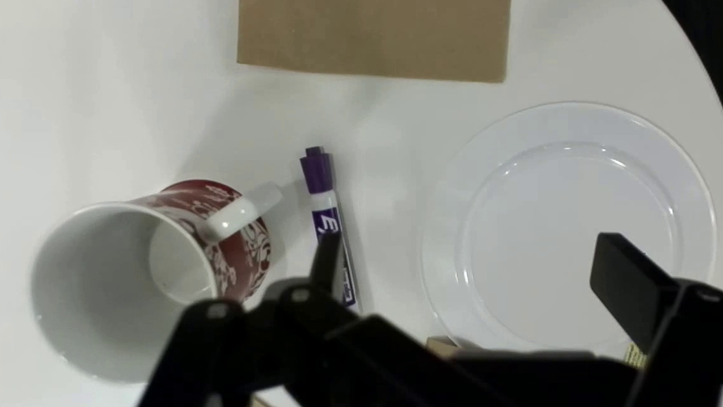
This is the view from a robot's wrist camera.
What's the range from the camera to pixel (384, 113)? Measure in cm. No need to be exact.
Answer:
About 30 cm.
Can you tell how far the marker located at (326, 214) is from the camera? Measure in cm. No need to be exact.
Answer:
About 30 cm.
Depth estimate for pixel (524, 61), please. Measure in cm. No need to be exact.
Answer:
About 29 cm.
Let me know whether the cup located at (116, 290) is farther from the camera than 22 cm. Yes or no?
Answer:
Yes.
Let me know the depth of pixel (358, 204). Measure in cm. No need to be exact.
Answer:
About 31 cm.
Depth estimate for pixel (659, 37), please. Measure in cm. No need to be exact.
Answer:
About 28 cm.
